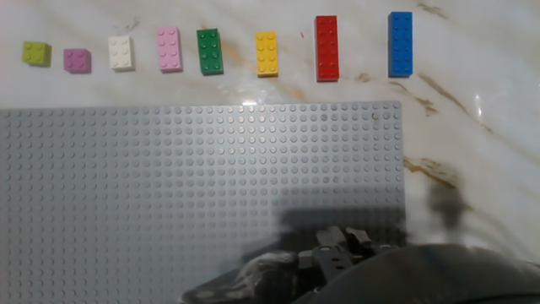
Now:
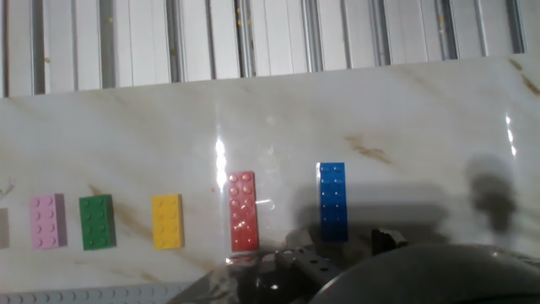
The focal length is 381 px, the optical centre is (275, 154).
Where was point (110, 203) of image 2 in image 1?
[219, 38]
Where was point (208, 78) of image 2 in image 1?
out of view
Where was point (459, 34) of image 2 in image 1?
out of view
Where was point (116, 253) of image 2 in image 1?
[223, 79]
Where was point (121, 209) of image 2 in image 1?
[226, 44]
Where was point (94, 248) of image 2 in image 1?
[208, 72]
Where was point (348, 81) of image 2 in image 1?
out of view
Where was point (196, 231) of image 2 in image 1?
[287, 66]
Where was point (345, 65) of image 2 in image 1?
out of view
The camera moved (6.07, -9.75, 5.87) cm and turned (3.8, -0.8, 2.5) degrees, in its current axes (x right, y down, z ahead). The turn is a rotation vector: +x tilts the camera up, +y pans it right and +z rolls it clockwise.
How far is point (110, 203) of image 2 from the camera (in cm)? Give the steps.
Match in image 1: (219, 38)
Lens distortion: small
Without the rotation = (219, 38) rotated by (-3.8, 0.8, -2.5) degrees = (221, 68)
Parallax in y = 68 - 203 = -135 px
Pixels from centre = 68 - 154 = -86 px
Depth = (focal length × move down - pixels from centre × move ahead) / parallax = (381 × (-9.75) - (-86) × 5.87) / (-135) = (-3714.75 - (-504.82)) / (-135) = -3209.93 / (-135) = 23.8 cm
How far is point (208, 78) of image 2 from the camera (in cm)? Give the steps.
Match in image 1: out of view, so can't triangulate
Estimated depth ≈ 25.2 cm
